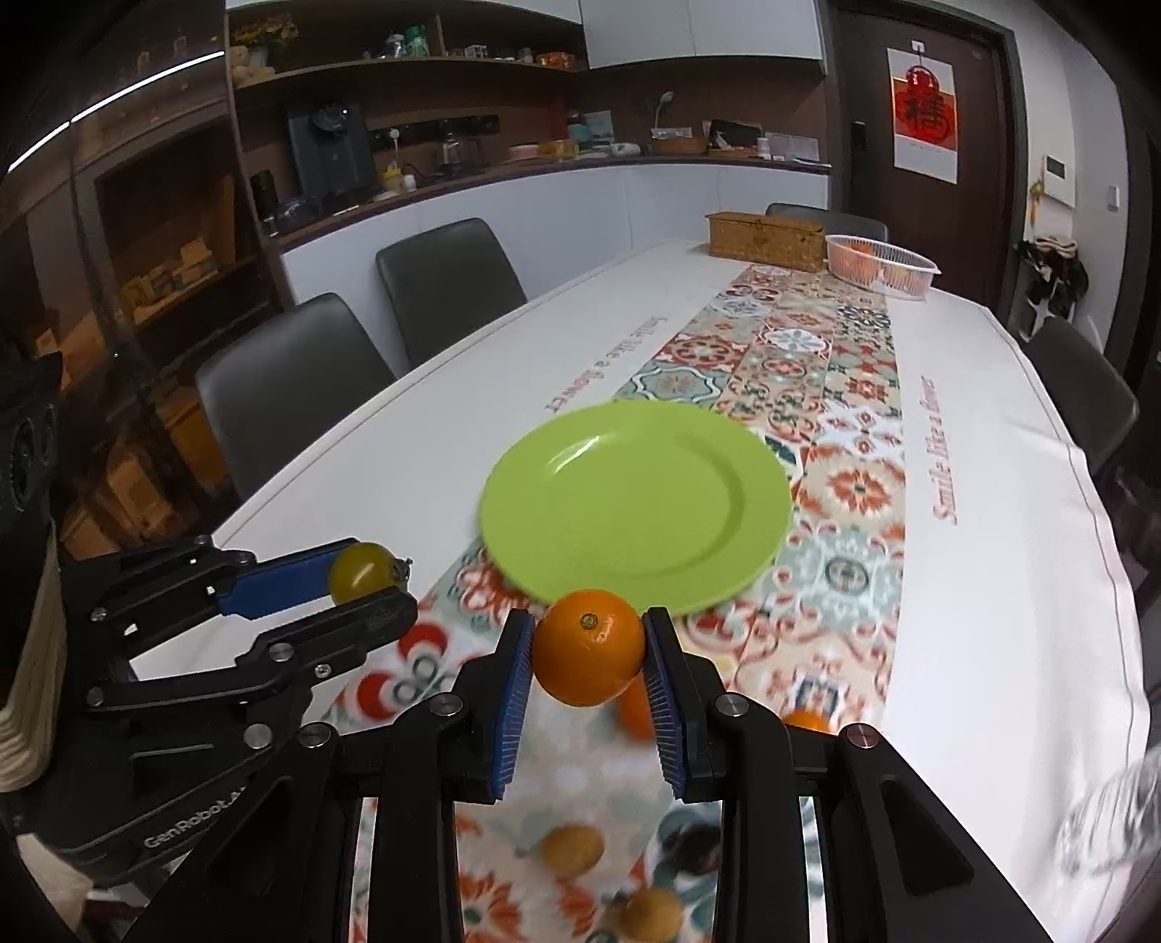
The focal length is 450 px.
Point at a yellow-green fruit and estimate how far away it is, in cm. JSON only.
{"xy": [570, 849], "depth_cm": 14.7}
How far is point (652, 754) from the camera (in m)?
0.196
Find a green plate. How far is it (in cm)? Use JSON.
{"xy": [646, 502], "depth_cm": 32.0}
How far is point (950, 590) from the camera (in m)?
0.229
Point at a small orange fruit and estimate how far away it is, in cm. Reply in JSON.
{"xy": [635, 715], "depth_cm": 19.0}
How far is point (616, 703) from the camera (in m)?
0.219
